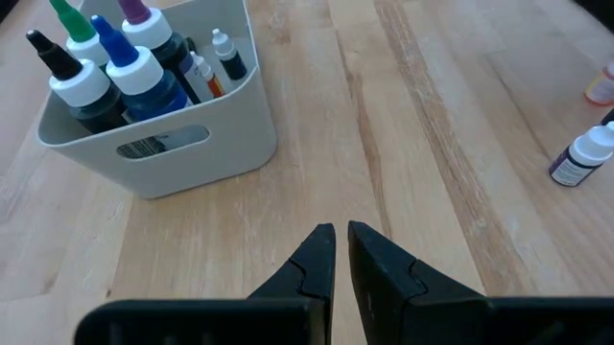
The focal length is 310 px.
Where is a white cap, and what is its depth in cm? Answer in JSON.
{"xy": [80, 90], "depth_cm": 17.7}
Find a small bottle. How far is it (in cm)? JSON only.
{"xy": [587, 153], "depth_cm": 17.1}
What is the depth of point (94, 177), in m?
0.27
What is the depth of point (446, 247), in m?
0.19
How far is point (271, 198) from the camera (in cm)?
22.6
